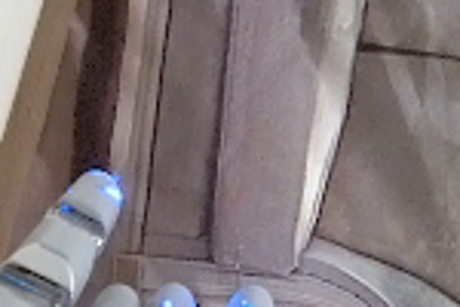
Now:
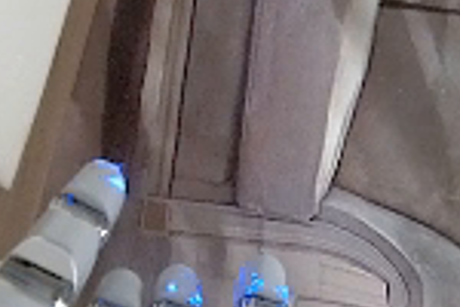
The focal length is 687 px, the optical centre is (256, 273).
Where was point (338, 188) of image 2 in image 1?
[320, 239]
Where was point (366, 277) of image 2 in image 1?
out of view
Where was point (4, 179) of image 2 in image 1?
out of view
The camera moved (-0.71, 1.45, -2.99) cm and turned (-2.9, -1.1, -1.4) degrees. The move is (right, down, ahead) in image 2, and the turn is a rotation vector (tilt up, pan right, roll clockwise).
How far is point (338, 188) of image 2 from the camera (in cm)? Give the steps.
Same point in image 1: (320, 239)
Lens distortion: small, but non-square pixels can throw off triangulation
Depth by eye ~ 59.2 cm
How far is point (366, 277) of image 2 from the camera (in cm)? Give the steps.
Same point in image 1: out of view, so can't triangulate
Depth by eye ~ 58.4 cm
